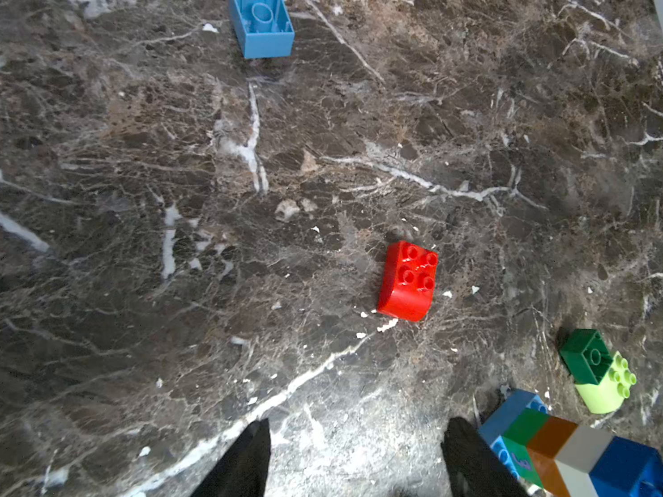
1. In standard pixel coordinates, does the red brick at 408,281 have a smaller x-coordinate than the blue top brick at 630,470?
Yes.
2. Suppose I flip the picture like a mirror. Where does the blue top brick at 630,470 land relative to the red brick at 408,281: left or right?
Left.
